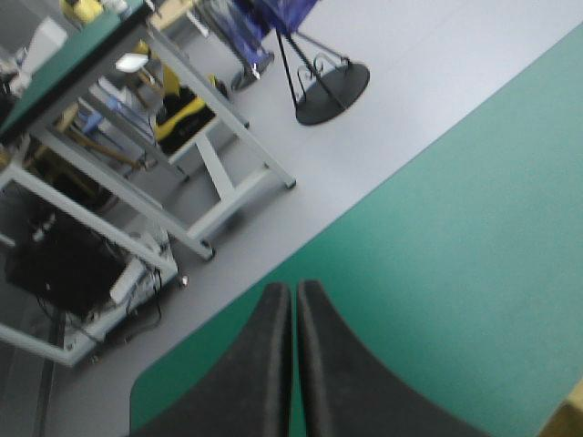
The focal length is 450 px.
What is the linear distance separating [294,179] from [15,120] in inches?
48.81

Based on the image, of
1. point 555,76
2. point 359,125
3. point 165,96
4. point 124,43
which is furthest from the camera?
point 165,96

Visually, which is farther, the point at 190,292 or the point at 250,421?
the point at 190,292

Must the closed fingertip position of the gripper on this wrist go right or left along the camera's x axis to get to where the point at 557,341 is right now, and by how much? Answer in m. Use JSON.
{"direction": "right", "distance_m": 0.235}

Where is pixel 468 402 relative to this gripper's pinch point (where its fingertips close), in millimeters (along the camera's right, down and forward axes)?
(162, 156, 292)

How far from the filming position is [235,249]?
7.396ft

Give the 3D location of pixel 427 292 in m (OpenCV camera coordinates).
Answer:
(0.156, 0.109, 0.507)

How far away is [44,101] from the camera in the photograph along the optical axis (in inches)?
67.44

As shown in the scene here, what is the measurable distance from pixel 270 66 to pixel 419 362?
3376 millimetres

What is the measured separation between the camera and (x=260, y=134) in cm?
292.3

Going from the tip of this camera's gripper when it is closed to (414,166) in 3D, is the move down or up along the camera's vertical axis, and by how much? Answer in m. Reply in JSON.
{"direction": "up", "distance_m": 0.075}

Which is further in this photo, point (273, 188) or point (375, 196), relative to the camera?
point (273, 188)

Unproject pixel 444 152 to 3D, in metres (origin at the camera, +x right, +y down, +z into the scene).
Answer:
(0.217, -0.061, 0.630)

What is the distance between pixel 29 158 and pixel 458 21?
9.300 ft

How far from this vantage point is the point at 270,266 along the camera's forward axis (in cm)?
201.3

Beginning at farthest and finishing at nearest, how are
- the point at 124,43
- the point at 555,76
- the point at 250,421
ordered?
1. the point at 124,43
2. the point at 555,76
3. the point at 250,421

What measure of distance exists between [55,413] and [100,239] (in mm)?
893

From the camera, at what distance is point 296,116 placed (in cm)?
276.9

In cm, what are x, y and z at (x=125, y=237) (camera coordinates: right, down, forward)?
(-76.6, 19.4, 212.7)

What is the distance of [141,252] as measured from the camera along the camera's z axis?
2172 millimetres

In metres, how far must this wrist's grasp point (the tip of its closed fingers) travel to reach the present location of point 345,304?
0.463

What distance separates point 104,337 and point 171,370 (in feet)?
5.910

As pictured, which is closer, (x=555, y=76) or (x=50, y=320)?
(x=555, y=76)

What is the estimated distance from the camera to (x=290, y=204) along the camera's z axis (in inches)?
87.55

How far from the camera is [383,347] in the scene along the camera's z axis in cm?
49.8

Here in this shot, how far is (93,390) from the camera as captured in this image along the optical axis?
2.211 meters

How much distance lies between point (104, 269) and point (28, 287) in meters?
0.329
